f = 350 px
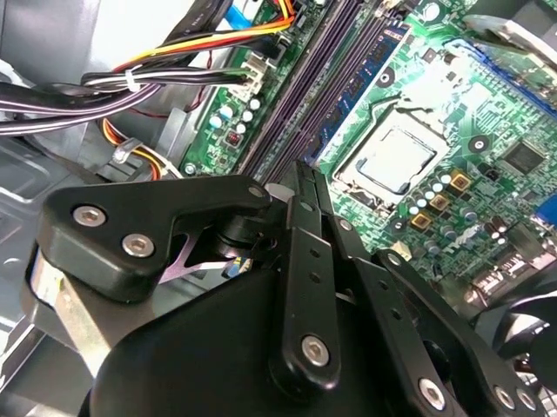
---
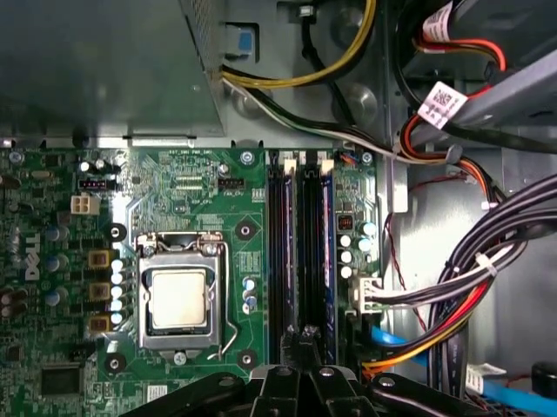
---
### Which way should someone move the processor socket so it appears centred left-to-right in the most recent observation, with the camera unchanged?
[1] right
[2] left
1

